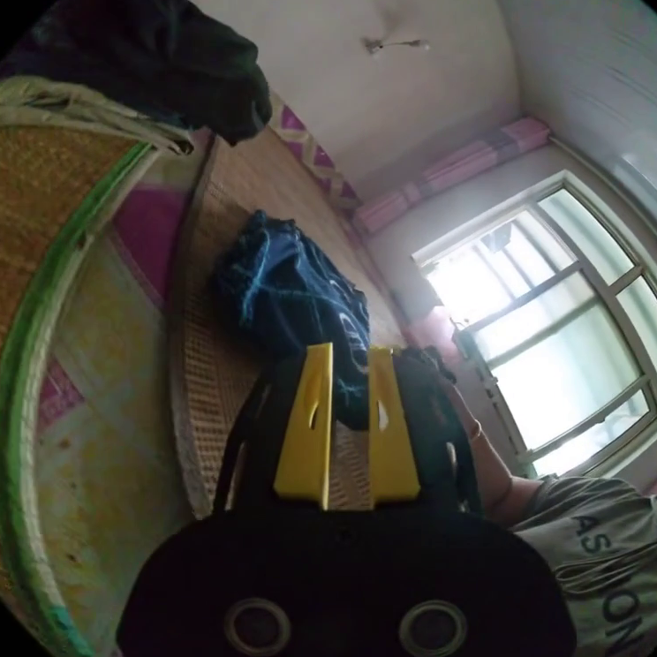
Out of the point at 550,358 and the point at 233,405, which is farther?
the point at 550,358

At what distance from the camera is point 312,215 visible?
1.048 m

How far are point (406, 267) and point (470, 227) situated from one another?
72.3 centimetres

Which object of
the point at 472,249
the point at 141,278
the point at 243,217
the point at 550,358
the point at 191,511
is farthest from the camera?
the point at 472,249

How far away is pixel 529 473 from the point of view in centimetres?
128.1

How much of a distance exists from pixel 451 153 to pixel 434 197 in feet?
1.771

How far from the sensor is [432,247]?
2.078 meters

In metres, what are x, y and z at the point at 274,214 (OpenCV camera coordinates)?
(-0.152, -0.311, 0.642)

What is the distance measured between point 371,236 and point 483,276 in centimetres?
115.2

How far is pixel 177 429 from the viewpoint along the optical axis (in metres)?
0.174

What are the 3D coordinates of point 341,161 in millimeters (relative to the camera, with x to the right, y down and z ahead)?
(83, -1577, 2073)

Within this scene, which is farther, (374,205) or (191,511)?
(374,205)

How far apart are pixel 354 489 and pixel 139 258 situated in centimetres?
41.0

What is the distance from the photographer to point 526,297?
5.374 feet

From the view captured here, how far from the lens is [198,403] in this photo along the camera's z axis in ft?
0.675

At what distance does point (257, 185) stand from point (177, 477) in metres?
0.714

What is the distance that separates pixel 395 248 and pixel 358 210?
1.915 ft

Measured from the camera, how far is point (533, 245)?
173.7 centimetres

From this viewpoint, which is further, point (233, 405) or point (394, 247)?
point (394, 247)

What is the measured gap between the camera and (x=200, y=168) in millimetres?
433

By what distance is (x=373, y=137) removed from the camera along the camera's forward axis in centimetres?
190.4

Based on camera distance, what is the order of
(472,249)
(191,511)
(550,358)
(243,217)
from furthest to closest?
(472,249)
(550,358)
(243,217)
(191,511)

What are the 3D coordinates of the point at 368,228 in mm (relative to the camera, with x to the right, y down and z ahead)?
(385, -1009, 2383)
